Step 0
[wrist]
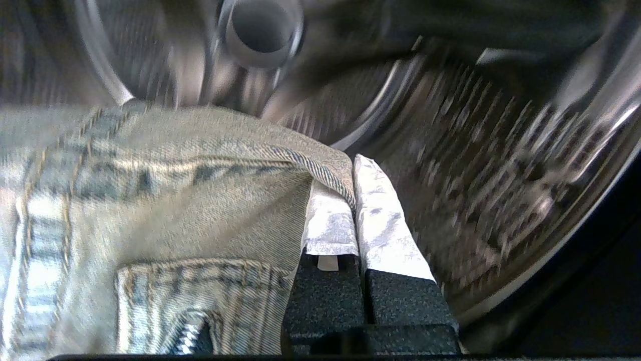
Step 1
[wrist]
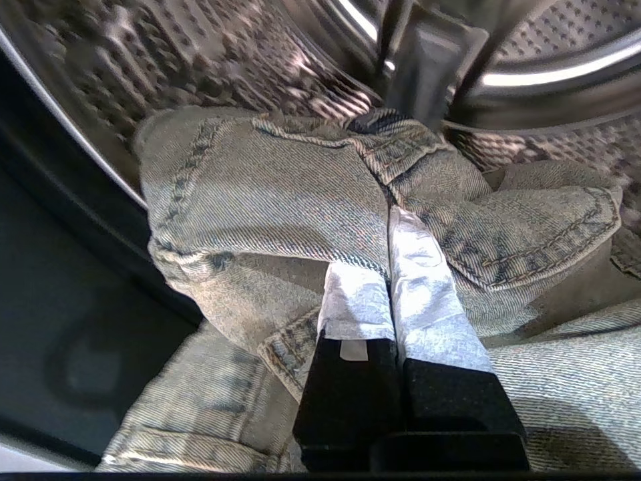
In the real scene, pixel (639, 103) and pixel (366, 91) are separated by 30.5 centimeters, point to point.
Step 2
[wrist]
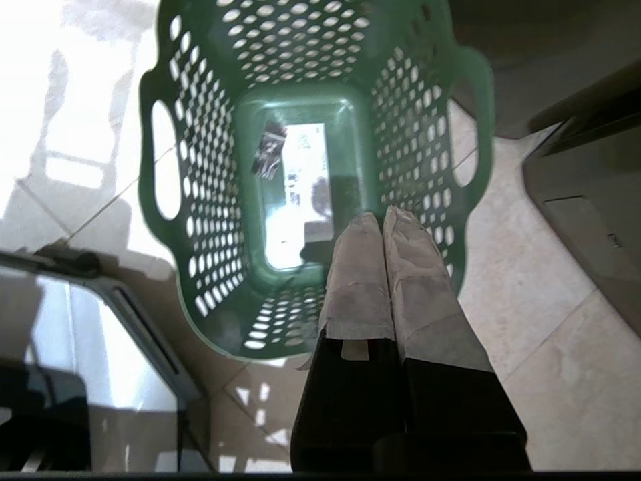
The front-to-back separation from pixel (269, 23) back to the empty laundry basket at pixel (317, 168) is 18.7 centimeters.
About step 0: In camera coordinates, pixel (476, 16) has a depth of 35.0 centimeters.
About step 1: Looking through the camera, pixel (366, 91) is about 52.2 centimeters away.
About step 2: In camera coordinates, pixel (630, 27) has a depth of 38.0 centimeters.
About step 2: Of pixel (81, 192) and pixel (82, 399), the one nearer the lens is pixel (82, 399).
